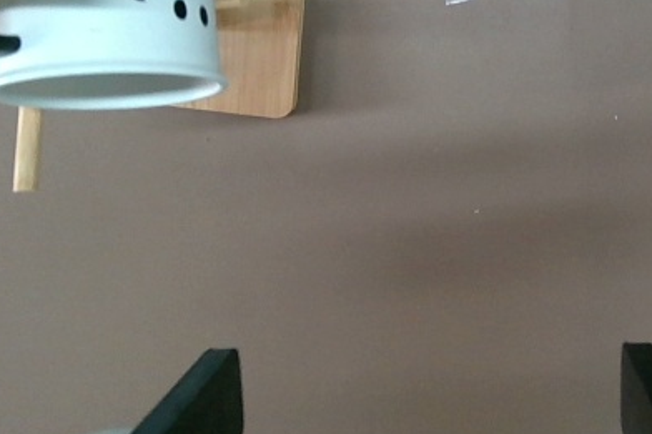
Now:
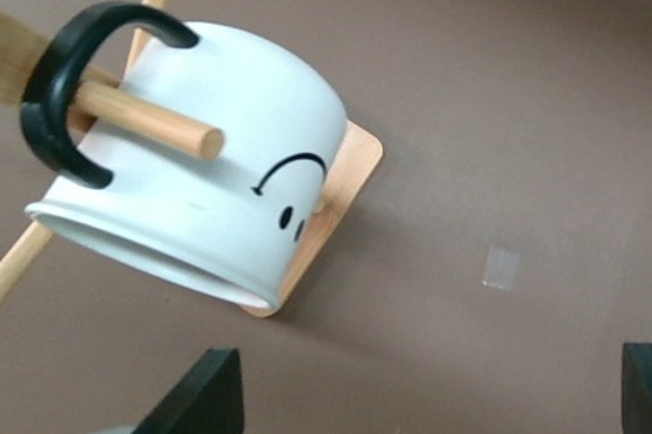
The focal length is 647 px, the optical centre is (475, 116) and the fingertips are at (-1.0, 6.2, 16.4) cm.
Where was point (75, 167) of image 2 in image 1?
out of view
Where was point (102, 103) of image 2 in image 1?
out of view
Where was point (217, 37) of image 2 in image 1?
out of view
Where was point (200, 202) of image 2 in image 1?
[96, 25]
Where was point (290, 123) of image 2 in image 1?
out of view
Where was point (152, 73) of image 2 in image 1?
out of view
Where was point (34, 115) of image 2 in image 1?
out of view
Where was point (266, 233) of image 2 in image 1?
[170, 27]
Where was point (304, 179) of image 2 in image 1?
out of view
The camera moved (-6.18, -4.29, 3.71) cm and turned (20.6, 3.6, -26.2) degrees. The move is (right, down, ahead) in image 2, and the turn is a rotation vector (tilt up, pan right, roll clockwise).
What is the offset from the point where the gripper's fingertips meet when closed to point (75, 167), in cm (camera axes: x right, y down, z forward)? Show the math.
Same point in image 1: out of view, so can't triangulate
Estimated depth ≈ 19.9 cm
Right of the camera ≈ -12.5 cm
Down from the camera ≈ 1.6 cm
Offset = (right, down, depth) - fingertips = (-12.5, 1.6, 19.9) - (-1.0, 6.2, 16.4) = (-11.5, -4.6, 3.5) cm
Would closing now pinch that exact spot? no
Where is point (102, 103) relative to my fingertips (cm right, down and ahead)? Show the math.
Same point in image 1: out of view, so can't triangulate
Estimated depth ≈ 19.2 cm
Right of the camera = (x - centre x) * depth / focal length = (102 - 475) * 19.2 / 647 = -11.1 cm
Down from the camera = (y - centre y) * depth / focal length = (103 - 116) * 19.2 / 647 = -0.4 cm
Offset = (right, down, depth) - fingertips = (-11.1, -0.4, 19.2) - (-1.0, 6.2, 16.4) = (-10.1, -6.6, 2.8) cm
Would closing now pinch that exact spot? no
